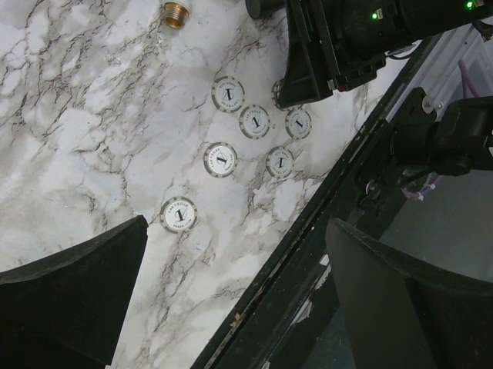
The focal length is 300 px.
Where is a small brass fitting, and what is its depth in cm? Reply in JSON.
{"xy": [175, 12], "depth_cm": 28.4}
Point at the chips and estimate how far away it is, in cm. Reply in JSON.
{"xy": [221, 159], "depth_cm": 34.1}
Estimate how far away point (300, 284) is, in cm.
41.6
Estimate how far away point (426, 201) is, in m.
0.519
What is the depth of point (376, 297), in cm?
9.3
